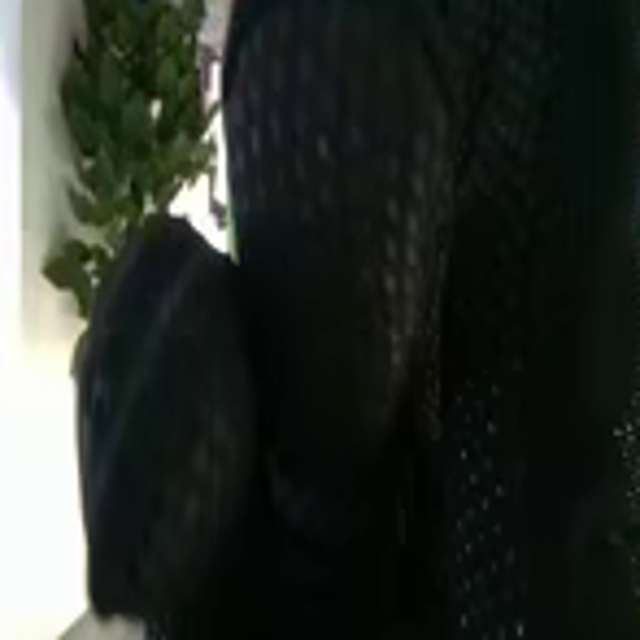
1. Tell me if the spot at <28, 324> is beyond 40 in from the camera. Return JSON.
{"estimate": true}
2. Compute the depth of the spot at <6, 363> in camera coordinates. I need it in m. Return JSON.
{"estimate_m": 2.346}
